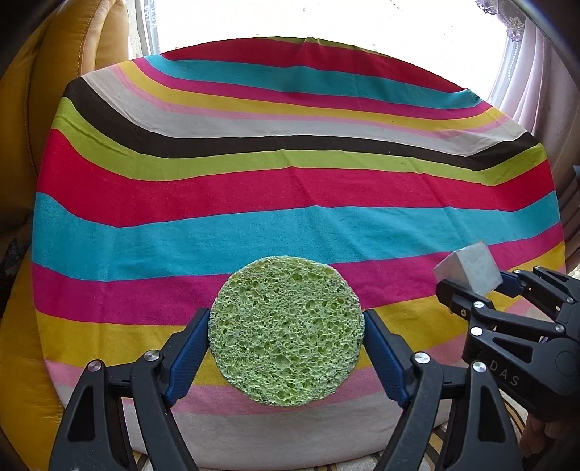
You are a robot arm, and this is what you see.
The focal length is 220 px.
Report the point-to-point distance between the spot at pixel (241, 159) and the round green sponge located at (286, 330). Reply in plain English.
About 9.0 inches apart.
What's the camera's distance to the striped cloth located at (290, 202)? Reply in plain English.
It's about 8.7 inches away.
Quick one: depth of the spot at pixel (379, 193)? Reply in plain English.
Roughly 9.4 inches.
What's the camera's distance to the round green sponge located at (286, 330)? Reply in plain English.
It's 3.9 inches away.
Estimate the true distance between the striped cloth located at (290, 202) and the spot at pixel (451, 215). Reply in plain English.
It comes to 8.3 inches.
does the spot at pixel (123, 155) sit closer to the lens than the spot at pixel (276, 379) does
no
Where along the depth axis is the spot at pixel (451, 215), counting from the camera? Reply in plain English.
Around 9.0 inches.
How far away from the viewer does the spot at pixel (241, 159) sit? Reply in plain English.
It's about 10.2 inches away.
